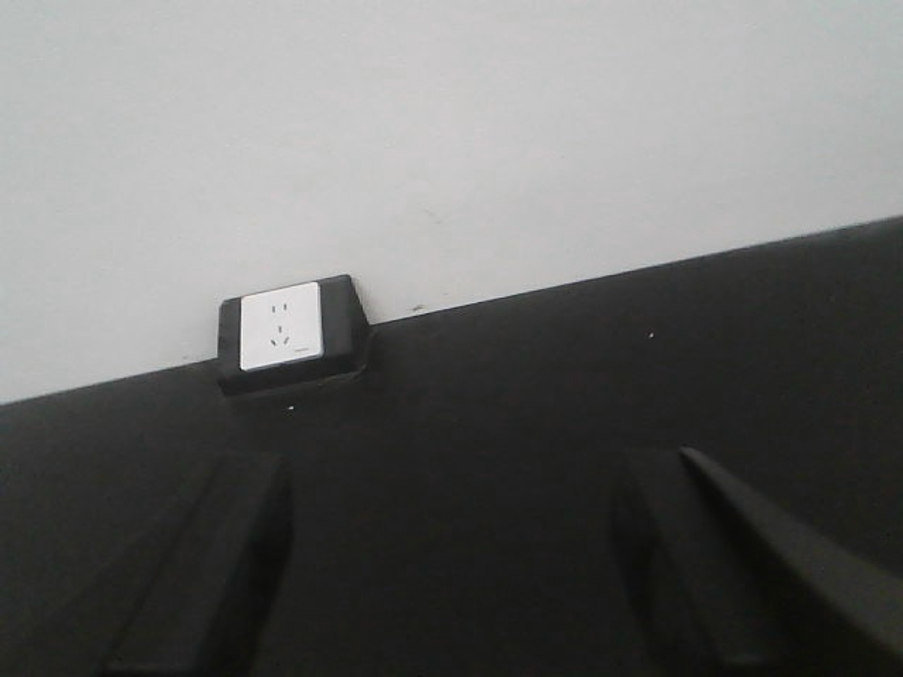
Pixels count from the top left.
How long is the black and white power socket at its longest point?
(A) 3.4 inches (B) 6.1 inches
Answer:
(B)
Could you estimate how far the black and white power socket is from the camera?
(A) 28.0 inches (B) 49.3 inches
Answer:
(A)
